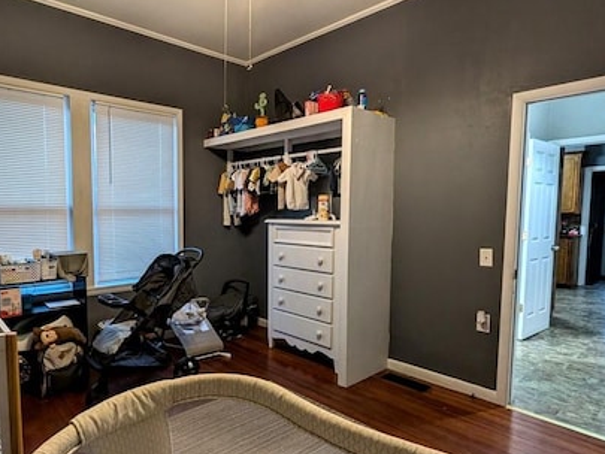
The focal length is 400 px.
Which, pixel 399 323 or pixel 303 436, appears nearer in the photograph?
pixel 303 436

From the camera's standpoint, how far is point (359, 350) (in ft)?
10.0

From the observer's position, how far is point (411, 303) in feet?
10.6

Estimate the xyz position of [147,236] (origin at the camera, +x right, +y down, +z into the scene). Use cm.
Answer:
(-144, 9, 346)

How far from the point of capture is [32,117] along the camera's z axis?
270 cm

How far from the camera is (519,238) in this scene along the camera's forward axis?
2771mm

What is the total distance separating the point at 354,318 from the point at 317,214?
0.88 metres

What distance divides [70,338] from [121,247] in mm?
1002

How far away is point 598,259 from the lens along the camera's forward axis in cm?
828

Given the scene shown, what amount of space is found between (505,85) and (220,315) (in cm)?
284

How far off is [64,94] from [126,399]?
106 inches

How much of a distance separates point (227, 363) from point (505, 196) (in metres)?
2.32

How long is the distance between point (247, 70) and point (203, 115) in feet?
2.57

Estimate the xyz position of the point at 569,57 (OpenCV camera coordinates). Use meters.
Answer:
(1.46, -0.95, 2.57)

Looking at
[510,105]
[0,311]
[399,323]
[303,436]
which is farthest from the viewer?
[399,323]

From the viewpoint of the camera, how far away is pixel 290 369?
3.17 m

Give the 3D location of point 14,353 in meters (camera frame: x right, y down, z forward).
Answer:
(-0.99, 0.44, 1.21)

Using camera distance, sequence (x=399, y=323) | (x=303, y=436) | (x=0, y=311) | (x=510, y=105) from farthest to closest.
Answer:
(x=399, y=323), (x=510, y=105), (x=0, y=311), (x=303, y=436)

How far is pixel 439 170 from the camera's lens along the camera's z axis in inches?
121

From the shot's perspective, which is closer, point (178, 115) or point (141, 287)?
point (141, 287)

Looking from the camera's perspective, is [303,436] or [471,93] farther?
[471,93]

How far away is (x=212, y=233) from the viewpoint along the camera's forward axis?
4009 millimetres

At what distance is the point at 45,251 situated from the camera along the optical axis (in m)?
2.74
